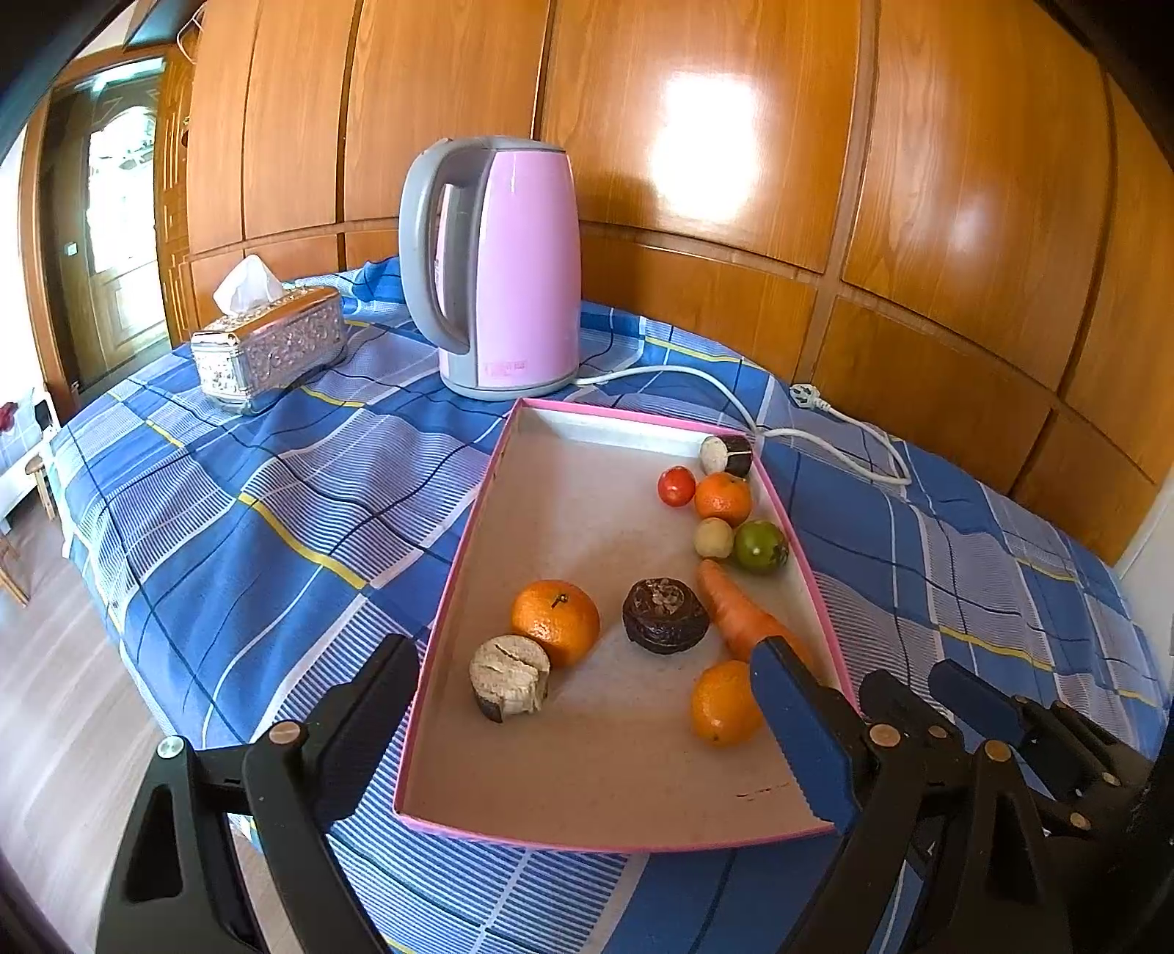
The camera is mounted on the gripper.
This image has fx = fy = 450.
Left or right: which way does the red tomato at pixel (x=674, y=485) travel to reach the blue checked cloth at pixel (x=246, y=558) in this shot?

left

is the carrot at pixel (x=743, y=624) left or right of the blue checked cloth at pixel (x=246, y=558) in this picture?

right

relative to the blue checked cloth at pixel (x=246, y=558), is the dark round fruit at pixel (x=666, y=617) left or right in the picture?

right

